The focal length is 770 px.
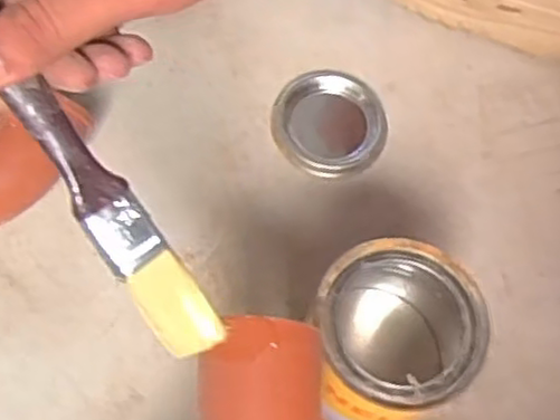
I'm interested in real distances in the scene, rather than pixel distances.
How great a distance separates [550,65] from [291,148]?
0.199 m

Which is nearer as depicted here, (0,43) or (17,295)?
(0,43)

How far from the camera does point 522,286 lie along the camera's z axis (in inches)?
19.23

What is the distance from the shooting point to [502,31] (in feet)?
1.781

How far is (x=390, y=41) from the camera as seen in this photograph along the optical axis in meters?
0.561

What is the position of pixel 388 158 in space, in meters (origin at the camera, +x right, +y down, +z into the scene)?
(0.073, -0.035, 0.518)

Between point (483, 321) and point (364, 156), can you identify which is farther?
point (364, 156)

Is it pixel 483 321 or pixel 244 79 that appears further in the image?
pixel 244 79

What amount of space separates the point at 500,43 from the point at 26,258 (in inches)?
14.01

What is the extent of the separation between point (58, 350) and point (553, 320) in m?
0.302

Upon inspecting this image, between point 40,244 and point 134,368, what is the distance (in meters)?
0.098

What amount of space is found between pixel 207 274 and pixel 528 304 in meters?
0.200

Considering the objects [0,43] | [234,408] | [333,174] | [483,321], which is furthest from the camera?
[333,174]

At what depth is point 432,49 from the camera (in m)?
0.557

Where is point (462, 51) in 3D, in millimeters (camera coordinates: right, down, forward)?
(130, -113, 555)

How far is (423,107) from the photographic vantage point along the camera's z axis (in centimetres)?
53.6

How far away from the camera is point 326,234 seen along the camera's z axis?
0.495m

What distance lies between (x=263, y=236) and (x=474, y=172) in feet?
0.492

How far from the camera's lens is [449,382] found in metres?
0.363

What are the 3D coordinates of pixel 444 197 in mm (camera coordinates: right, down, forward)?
(108, -8, 511)

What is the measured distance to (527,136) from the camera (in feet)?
1.746

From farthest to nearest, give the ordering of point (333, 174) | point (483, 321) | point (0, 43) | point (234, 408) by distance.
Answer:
point (333, 174)
point (483, 321)
point (234, 408)
point (0, 43)

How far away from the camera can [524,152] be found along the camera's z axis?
526 mm
